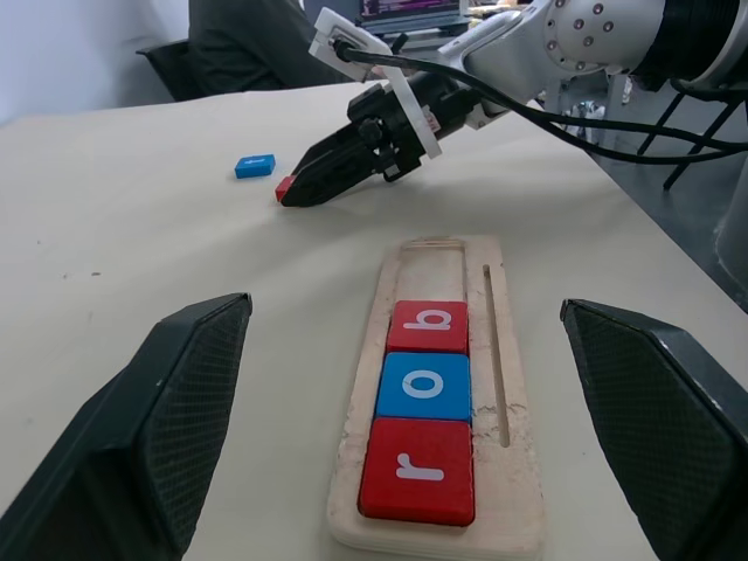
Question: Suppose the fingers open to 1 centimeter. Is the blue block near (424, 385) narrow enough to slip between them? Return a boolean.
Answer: false

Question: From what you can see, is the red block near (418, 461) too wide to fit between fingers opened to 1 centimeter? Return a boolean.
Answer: true

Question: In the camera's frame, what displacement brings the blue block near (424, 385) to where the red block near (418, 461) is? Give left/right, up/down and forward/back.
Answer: left by 0.4 centimeters / down by 1.6 centimeters / back by 2.4 centimeters

